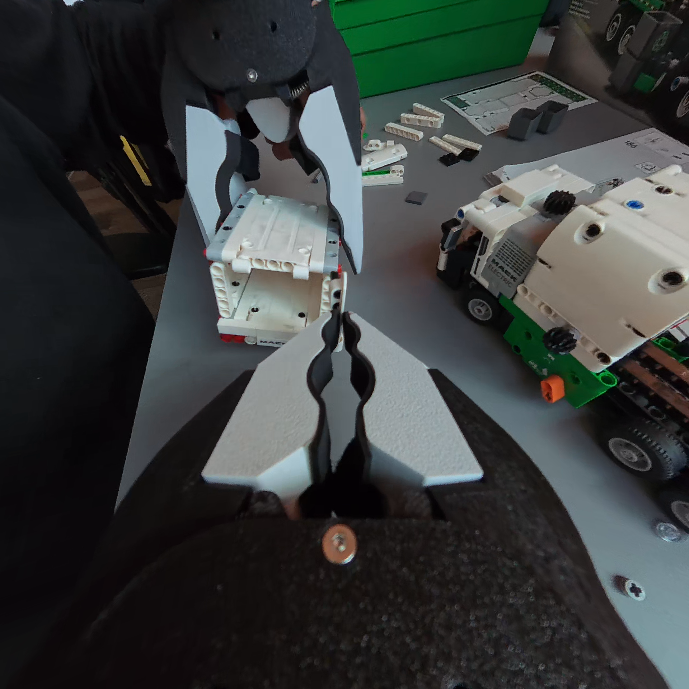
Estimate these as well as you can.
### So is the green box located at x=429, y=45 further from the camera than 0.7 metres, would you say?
no

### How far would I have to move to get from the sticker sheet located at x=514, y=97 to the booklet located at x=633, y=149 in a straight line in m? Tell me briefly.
Roughly 0.171 metres in a straight line.

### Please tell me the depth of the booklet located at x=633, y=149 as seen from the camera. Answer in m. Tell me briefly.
Around 0.284 metres.

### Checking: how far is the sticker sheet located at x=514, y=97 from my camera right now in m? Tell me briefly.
About 0.376 metres.

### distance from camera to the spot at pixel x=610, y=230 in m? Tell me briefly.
About 0.116 metres from the camera.

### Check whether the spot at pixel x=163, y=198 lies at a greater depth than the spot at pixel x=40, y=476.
yes

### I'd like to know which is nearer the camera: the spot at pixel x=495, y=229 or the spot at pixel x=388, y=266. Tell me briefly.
Closer: the spot at pixel x=495, y=229

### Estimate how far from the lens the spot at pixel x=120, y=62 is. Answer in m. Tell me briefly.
About 0.263 metres from the camera.

